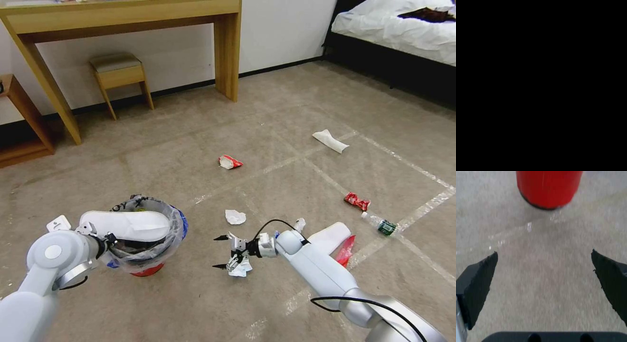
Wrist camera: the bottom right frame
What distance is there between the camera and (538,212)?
44.7 cm

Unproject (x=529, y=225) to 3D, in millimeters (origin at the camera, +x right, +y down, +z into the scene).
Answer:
(-41, -82, 403)

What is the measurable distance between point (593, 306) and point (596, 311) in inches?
0.41

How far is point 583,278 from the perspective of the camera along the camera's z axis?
325 mm

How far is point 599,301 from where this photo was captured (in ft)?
0.978

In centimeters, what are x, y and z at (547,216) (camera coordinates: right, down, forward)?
(2.2, -11.5, 44.4)

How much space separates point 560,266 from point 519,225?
0.175 metres

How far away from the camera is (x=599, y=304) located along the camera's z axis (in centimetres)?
29.5

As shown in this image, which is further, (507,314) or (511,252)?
(511,252)

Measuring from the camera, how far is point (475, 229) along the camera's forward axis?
352mm

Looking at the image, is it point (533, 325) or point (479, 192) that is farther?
point (479, 192)

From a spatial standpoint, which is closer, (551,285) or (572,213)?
(551,285)

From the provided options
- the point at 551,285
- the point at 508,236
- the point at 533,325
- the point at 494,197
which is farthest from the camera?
the point at 494,197

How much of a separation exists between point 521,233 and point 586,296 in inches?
9.25

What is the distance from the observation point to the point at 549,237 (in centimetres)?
38.8

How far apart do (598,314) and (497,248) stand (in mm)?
292

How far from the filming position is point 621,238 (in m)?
0.448

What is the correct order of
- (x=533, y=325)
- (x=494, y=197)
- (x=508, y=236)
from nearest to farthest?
(x=533, y=325)
(x=508, y=236)
(x=494, y=197)

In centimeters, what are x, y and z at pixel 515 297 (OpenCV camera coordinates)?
(-6.2, 7.2, 26.7)

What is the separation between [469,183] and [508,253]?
339mm

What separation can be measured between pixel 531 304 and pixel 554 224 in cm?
24.5

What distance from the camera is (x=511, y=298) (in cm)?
26.4

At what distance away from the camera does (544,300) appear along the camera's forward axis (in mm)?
276
